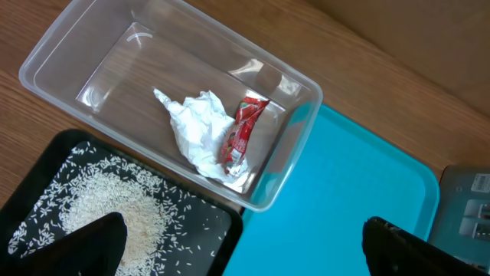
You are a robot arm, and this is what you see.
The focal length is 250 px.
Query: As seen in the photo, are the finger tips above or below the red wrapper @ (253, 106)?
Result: below
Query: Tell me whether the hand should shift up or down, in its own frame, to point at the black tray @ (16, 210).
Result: down
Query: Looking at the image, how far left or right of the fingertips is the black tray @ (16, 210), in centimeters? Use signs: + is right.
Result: -29.4
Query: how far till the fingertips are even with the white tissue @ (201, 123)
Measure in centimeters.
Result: 24.9
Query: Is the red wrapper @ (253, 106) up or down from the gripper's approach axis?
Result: down
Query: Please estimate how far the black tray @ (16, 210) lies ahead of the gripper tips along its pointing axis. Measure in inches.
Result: 6.7
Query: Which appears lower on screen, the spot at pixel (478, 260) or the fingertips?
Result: the spot at pixel (478, 260)
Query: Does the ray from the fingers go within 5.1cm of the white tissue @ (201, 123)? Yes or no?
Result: no
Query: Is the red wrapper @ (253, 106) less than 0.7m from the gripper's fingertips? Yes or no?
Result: yes
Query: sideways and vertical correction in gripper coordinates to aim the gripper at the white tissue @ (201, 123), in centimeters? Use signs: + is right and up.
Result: -6.2, -6.0
